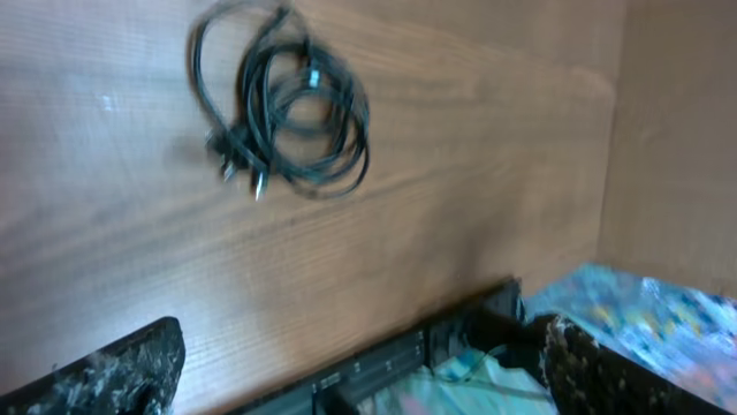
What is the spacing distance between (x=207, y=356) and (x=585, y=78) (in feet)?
2.609

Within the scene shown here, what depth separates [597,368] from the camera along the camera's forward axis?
7.5 cm

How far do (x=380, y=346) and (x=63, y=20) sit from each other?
410mm

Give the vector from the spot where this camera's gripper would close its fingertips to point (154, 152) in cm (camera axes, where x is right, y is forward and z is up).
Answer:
(-15.8, 18.0, 7.5)

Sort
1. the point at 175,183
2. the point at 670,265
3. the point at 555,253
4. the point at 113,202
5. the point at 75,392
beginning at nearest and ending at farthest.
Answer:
the point at 75,392 → the point at 113,202 → the point at 175,183 → the point at 555,253 → the point at 670,265

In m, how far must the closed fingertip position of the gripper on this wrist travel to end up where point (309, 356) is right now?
0.330

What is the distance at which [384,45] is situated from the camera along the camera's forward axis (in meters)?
0.398

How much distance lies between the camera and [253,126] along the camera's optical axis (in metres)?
0.305

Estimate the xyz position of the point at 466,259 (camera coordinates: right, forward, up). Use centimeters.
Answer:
(14.5, 55.6, -7.6)

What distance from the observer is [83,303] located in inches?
10.25

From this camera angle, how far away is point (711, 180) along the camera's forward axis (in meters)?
0.747

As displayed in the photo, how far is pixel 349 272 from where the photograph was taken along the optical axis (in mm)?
414

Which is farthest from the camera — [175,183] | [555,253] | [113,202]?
[555,253]

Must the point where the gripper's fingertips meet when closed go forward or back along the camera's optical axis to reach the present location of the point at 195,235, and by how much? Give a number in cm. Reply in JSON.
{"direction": "forward", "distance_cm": 20.7}

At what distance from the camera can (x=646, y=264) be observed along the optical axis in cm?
84.3

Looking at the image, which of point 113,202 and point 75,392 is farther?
point 113,202

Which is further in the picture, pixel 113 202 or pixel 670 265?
pixel 670 265

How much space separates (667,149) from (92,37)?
98.7 centimetres

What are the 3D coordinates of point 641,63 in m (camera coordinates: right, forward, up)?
(0.594, 0.807, 0.315)

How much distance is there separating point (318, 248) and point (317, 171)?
7.9cm

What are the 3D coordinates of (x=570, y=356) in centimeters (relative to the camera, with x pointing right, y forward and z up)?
(4.6, 8.5, -3.4)

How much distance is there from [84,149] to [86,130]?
0.041 ft

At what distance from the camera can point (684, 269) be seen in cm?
79.4

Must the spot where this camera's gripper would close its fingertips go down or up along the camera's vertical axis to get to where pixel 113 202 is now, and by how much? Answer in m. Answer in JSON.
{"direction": "up", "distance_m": 0.038}

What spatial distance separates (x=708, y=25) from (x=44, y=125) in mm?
1042

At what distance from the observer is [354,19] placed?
37.0 cm

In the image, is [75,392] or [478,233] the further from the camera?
[478,233]
